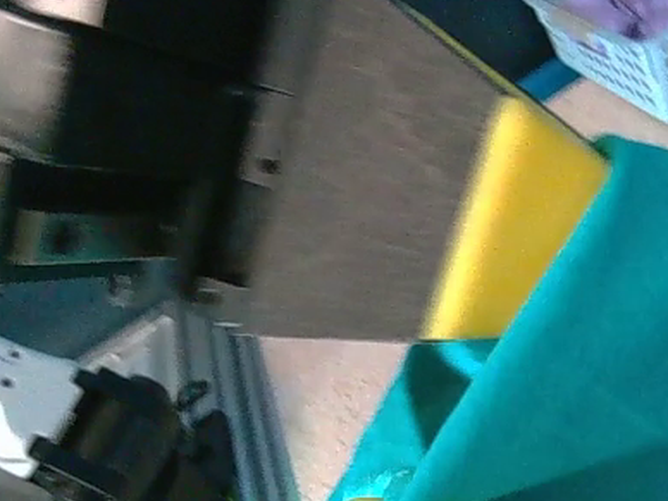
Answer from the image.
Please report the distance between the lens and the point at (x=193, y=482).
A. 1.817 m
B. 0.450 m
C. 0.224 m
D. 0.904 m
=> B
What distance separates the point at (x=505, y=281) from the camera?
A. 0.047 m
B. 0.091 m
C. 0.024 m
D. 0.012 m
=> B
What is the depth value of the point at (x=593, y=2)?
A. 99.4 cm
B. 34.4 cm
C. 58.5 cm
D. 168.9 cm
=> C
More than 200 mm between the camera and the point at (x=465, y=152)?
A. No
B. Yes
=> A
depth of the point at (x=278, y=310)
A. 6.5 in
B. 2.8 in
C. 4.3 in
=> C
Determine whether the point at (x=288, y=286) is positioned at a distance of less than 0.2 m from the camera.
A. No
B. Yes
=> B
